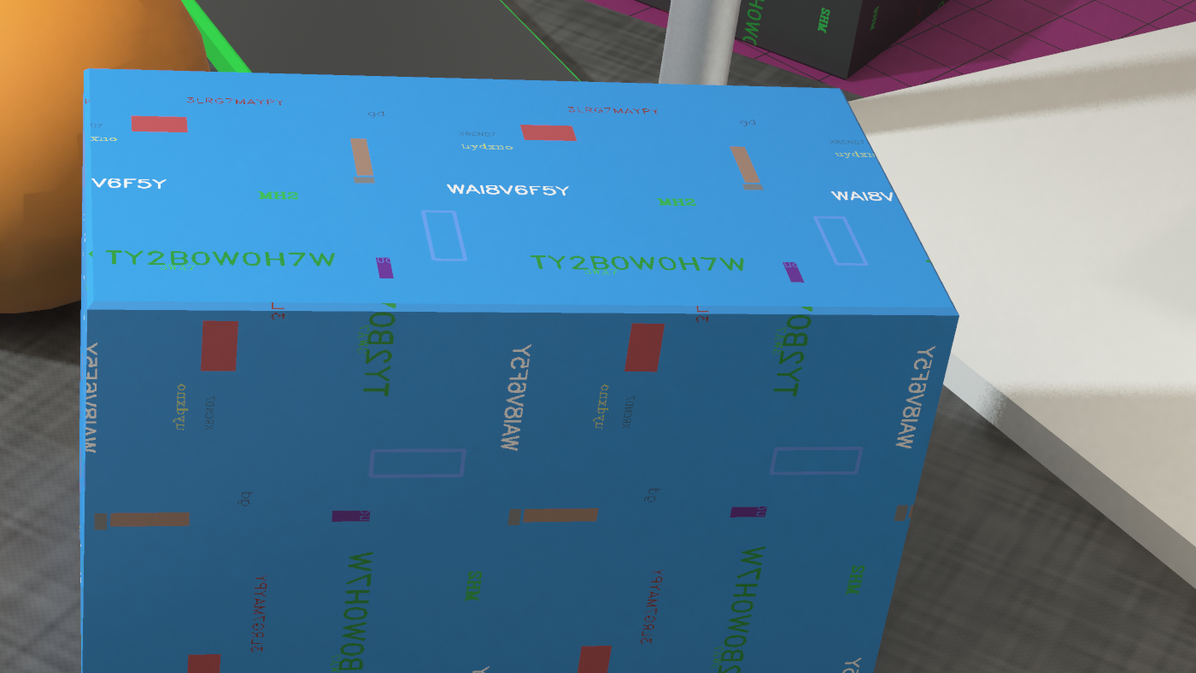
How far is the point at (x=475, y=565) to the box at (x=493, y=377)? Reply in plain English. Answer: It comes to 33 mm.
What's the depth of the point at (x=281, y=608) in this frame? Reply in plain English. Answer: That's 360 mm.
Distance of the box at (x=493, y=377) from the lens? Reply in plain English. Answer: The depth is 344 mm.
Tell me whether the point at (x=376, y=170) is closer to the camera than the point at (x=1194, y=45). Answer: yes
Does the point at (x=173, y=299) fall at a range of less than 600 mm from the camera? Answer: yes
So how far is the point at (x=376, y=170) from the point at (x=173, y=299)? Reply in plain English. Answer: ~46 mm
